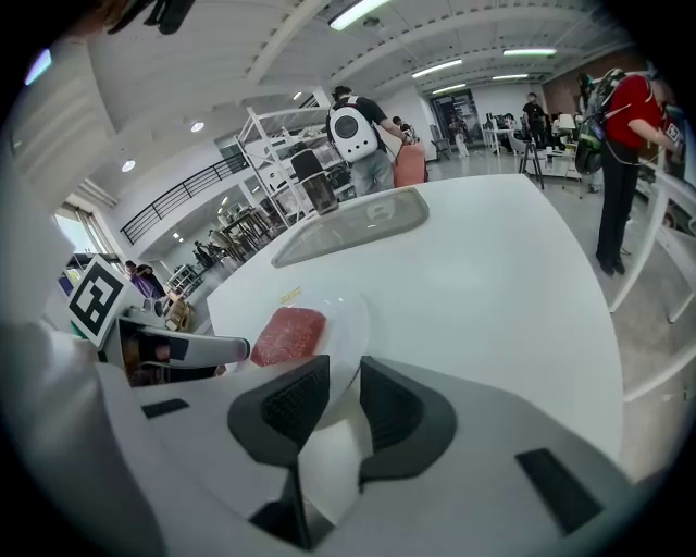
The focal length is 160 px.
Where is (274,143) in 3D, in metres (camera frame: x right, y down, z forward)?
(-0.813, -1.488, 1.454)

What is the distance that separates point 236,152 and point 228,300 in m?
6.717

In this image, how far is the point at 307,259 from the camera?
1.061ft

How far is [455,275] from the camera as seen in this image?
146 millimetres

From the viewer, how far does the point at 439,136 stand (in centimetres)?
385.0

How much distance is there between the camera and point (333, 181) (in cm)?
230.6

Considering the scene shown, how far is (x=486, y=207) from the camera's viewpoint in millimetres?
207

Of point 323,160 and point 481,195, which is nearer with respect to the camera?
point 481,195

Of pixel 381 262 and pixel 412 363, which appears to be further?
pixel 381 262

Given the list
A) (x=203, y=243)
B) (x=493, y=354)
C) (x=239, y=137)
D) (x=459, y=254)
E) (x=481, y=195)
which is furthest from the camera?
(x=203, y=243)

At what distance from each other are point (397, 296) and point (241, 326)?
9.63 inches

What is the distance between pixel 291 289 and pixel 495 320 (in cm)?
25.9

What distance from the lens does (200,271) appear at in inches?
168.16

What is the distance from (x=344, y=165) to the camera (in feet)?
7.973

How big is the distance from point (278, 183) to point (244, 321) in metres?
2.255

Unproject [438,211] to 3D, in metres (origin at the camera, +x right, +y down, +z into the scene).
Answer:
(0.160, -0.112, 0.255)

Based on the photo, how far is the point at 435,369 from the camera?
0.095 meters
